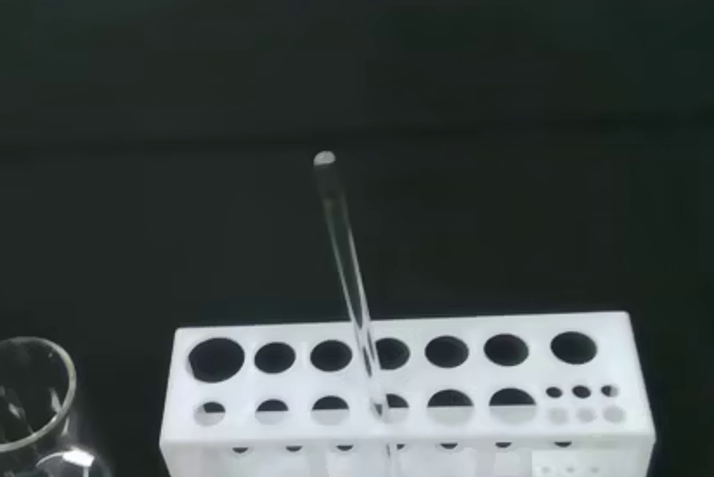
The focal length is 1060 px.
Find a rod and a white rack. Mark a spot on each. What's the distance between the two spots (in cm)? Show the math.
Rod: at (333, 200), depth: about 40.5 cm
White rack: at (519, 427), depth: about 48.3 cm
Offset across the image: about 13.4 cm
Depth offset = 48.3 - 40.5 = 7.8 cm
Straight-line distance = sqrt(offset across the image^2 + depth offset^2) = sqrt(13.4^2 + 7.8^2) = 15.5 cm
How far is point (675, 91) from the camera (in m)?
0.756
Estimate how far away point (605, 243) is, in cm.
66.8
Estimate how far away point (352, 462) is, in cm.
54.1
